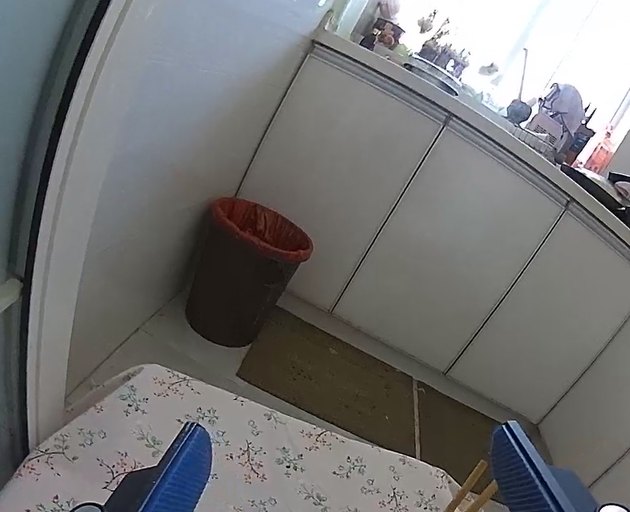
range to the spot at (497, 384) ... 125.4 cm
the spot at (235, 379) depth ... 98.1 cm
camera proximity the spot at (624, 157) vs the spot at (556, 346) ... The spot at (556, 346)
